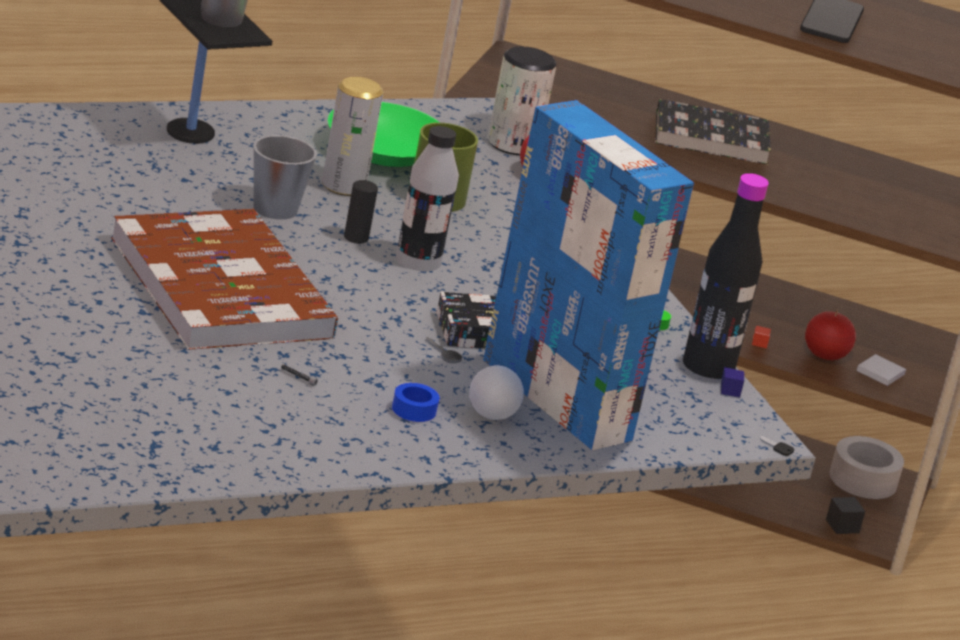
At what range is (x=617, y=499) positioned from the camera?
461.4 centimetres

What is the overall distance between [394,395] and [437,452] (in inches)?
3.55

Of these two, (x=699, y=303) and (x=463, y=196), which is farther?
(x=463, y=196)

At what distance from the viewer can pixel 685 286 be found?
15.349ft

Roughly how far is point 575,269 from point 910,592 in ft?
5.257

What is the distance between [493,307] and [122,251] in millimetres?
415

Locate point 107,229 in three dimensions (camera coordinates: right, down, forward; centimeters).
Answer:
(-41.7, -10.1, 336.2)

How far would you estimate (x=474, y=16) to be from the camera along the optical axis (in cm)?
619.3

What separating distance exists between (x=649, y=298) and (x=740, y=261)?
21.7 cm

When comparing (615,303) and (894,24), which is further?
(894,24)

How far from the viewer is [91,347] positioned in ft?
10.259

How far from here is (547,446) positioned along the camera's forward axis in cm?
311.6

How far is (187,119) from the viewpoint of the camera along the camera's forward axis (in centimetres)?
360.4

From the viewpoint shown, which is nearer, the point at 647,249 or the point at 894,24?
the point at 647,249

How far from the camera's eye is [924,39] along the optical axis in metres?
4.364

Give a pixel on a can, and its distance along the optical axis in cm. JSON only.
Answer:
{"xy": [519, 96], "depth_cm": 368.4}

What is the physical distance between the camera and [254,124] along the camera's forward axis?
3669 millimetres

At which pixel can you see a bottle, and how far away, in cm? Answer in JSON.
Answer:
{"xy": [728, 286], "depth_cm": 325.5}

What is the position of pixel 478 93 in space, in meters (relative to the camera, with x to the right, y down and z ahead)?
(-0.002, -0.343, 4.547)
